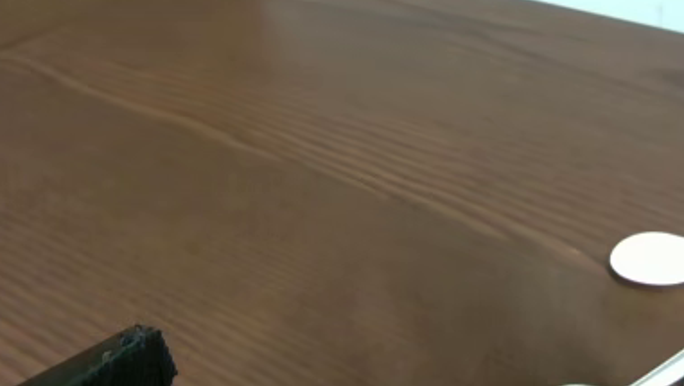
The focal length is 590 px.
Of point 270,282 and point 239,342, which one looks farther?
point 270,282

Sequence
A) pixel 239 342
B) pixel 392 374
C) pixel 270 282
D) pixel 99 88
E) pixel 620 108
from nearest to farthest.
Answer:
pixel 392 374 → pixel 239 342 → pixel 270 282 → pixel 620 108 → pixel 99 88

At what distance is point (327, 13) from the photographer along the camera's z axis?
22.34 inches

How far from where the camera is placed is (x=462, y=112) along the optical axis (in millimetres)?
426

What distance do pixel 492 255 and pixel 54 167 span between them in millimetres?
280

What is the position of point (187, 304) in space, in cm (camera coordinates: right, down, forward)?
(-7.5, 5.5, 31.0)

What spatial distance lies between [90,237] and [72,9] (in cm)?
31.4

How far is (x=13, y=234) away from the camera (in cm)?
35.6

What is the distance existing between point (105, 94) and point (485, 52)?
0.307 meters

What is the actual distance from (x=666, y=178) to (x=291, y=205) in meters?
0.244

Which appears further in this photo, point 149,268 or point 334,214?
point 334,214

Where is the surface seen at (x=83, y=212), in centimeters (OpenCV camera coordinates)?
(-14.7, 1.0, 36.6)

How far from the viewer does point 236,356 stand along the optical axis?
0.285 metres

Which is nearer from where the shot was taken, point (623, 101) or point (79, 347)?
point (79, 347)

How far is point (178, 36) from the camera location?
0.537 m

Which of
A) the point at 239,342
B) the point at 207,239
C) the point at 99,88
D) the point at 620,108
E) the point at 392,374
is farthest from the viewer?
the point at 99,88

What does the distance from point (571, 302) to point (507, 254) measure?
44mm

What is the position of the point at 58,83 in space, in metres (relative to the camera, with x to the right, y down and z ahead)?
(-0.215, -0.086, 0.483)

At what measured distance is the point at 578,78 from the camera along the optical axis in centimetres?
45.9

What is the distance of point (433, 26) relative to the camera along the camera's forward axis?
1.774ft

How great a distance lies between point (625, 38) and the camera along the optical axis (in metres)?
0.510

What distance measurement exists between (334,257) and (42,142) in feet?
0.746

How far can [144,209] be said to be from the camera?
36.6cm
